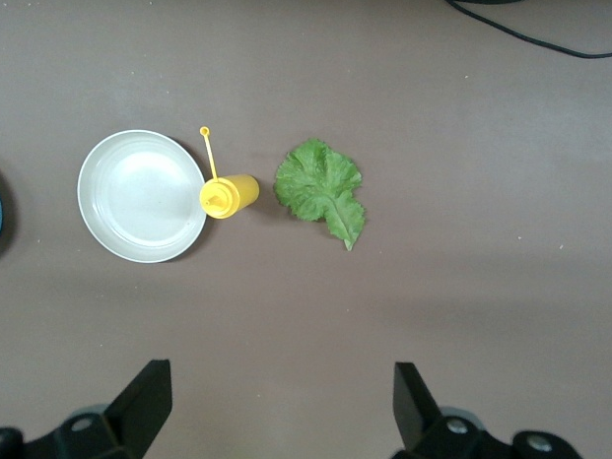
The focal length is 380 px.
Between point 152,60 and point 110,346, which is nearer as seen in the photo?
point 152,60

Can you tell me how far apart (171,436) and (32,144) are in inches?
21.10

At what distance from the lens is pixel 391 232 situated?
581 millimetres

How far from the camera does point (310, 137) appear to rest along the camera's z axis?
565 mm

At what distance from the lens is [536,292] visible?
581 mm

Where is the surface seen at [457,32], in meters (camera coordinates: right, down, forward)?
(0.213, -0.275, 0.529)

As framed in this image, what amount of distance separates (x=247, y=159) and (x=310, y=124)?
0.107 m

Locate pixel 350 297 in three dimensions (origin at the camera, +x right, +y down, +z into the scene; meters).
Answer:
(0.070, 0.108, 0.601)

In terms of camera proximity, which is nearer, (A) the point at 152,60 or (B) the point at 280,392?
(A) the point at 152,60

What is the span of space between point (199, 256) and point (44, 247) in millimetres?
257

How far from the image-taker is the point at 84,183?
57.3cm

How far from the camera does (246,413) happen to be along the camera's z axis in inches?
25.47

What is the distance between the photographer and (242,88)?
55.9 cm

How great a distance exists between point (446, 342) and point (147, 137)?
1.830 ft

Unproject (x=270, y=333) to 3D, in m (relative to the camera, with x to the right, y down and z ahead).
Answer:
(-0.057, 0.169, 0.620)

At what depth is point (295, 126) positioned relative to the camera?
564 millimetres

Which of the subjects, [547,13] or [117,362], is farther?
[117,362]

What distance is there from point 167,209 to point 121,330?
22.5 centimetres

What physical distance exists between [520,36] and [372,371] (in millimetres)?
544

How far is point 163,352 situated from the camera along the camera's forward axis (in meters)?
0.637

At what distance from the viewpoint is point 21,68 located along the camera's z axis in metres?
0.574
